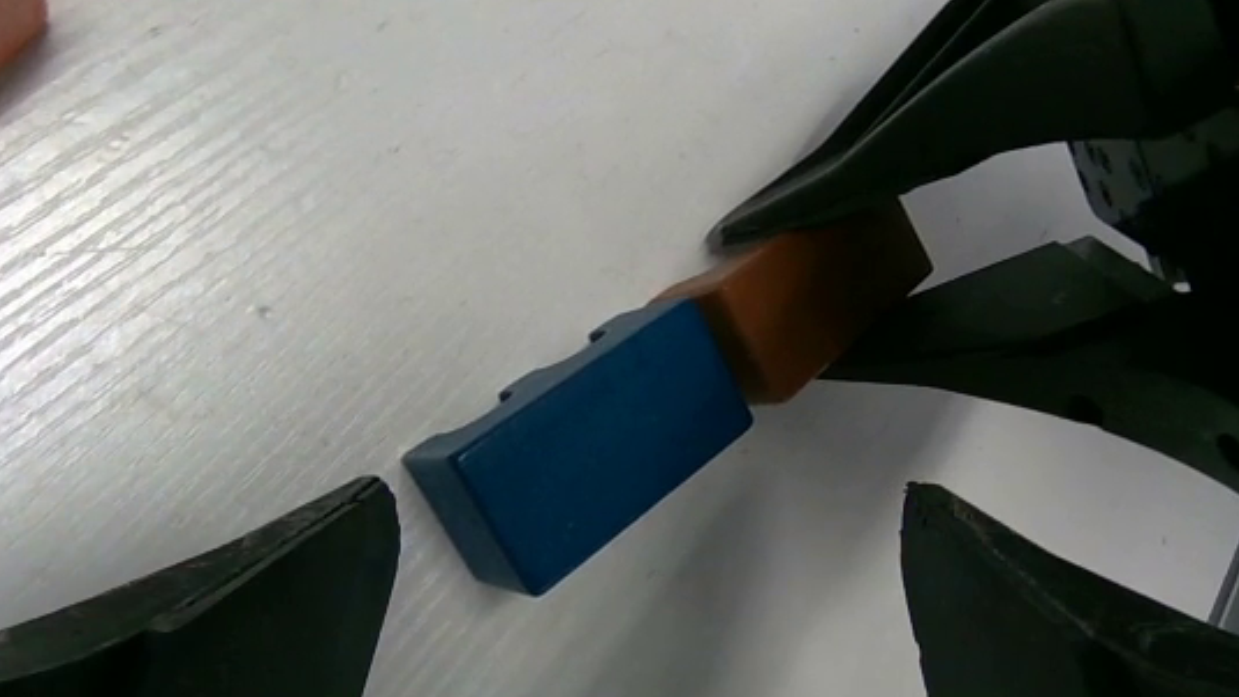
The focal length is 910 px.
> Does the brown block located at [783, 304] come in wider than 0.042 m?
no
> When the brown block located at [783, 304] is moved to the blue block located at [610, 427], is the motion up or down in the image?
down
